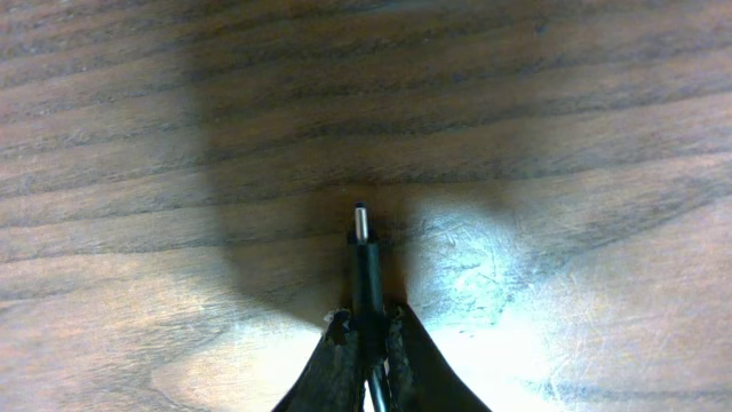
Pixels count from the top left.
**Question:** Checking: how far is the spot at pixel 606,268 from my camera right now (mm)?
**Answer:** 87 mm.

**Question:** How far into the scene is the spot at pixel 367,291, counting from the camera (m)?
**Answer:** The camera is 0.085 m from the spot at pixel 367,291.

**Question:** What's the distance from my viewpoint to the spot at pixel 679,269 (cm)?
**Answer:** The spot at pixel 679,269 sits about 8.7 cm away.

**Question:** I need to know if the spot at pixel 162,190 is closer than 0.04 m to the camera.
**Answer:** No.

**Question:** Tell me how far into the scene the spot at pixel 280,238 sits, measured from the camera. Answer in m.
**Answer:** Close to 0.087 m.

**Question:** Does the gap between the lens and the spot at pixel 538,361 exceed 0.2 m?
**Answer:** No.

